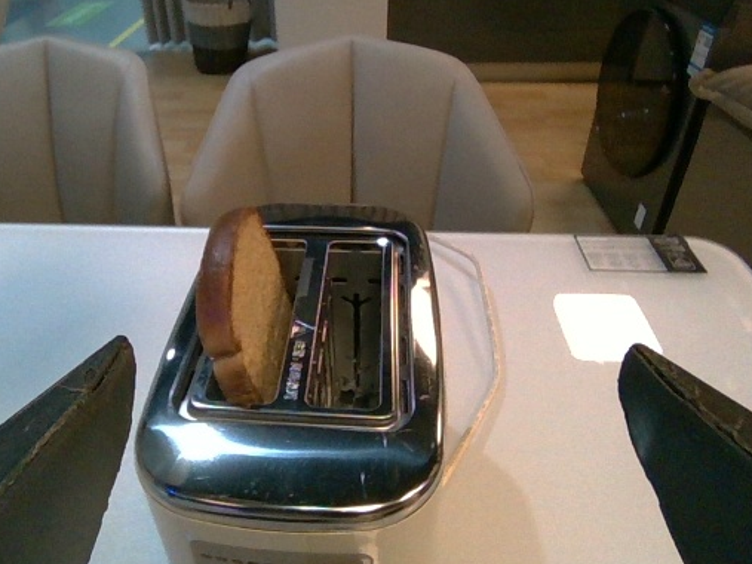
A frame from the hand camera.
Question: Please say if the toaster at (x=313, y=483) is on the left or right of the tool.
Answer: Left.

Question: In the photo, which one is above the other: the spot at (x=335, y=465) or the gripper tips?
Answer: The gripper tips.

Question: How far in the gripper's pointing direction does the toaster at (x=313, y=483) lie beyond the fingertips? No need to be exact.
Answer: 9 cm.

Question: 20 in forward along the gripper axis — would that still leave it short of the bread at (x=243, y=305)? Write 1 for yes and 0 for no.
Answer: 0

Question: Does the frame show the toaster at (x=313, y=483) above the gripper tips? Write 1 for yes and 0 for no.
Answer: 0.

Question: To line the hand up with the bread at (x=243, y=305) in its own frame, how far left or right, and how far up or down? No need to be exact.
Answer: Left: 5 cm, down: 12 cm.

